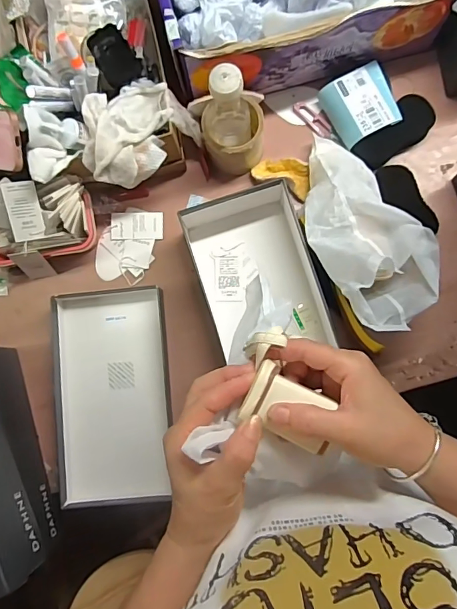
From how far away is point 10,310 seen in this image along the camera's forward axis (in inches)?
27.12

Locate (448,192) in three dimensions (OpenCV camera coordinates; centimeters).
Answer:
(32.9, -16.8, 66.2)

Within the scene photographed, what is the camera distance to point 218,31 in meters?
0.547

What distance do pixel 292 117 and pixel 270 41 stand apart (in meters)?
0.139

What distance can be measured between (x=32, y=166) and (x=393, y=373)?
1.862 ft

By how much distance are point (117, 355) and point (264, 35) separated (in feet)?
1.589

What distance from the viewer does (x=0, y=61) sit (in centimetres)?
57.9

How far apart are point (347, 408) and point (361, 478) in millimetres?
106

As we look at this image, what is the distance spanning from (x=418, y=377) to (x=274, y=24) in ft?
1.685

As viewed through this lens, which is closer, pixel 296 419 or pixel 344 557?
pixel 344 557

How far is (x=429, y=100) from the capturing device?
0.676m

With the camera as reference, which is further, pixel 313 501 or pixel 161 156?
pixel 161 156

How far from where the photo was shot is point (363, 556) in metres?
0.266

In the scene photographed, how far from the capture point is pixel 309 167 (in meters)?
0.652

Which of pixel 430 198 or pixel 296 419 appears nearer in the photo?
pixel 296 419

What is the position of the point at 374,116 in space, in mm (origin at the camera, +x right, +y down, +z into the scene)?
(210, -271, 635)

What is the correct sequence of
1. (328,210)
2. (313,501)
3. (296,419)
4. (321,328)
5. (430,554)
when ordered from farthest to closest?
1. (321,328)
2. (328,210)
3. (313,501)
4. (296,419)
5. (430,554)

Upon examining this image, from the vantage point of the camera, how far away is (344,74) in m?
0.660

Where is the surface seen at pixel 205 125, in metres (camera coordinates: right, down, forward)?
(-0.032, -0.251, 0.619)

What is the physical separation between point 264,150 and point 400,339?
0.355 m

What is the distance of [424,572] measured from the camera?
24.6 cm

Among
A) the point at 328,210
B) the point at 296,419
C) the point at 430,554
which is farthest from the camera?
the point at 328,210

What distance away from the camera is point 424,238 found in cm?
54.0
